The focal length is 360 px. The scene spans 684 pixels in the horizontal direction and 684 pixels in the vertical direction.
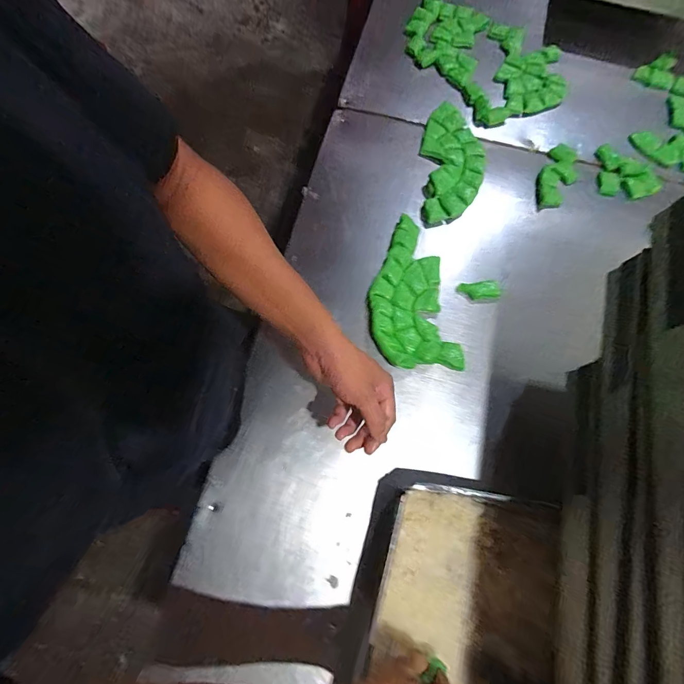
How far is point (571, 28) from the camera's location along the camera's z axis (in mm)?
954

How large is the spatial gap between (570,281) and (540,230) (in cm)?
11.6

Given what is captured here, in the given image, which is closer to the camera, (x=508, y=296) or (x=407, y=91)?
(x=508, y=296)

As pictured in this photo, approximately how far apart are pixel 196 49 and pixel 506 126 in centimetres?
222.9

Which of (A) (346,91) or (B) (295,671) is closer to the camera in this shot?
(B) (295,671)

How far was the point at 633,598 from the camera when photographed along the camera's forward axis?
0.379m

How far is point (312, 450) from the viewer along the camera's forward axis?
1.735 feet

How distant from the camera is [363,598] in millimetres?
480

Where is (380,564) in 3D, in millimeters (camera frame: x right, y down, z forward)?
(53, 304, 494)

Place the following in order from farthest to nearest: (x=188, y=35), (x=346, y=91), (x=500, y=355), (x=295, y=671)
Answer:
(x=188, y=35) > (x=346, y=91) > (x=500, y=355) > (x=295, y=671)

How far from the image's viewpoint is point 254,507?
0.505m

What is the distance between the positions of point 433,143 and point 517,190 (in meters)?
0.189

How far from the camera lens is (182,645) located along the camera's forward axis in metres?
0.452

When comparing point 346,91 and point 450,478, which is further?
point 346,91

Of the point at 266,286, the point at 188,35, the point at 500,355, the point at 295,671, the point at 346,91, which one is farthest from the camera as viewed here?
the point at 188,35

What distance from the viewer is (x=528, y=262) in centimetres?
64.4

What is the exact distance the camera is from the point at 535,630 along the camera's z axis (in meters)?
0.453

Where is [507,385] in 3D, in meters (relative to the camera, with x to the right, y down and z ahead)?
(0.265, 0.070, 0.580)

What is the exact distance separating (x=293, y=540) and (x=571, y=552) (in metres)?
0.362

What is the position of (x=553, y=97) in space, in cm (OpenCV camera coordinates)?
(45.6, -52.7, 77.6)

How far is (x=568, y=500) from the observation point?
0.482 metres

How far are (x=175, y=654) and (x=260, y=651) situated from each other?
10.3 cm

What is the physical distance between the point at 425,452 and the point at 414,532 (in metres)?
0.110
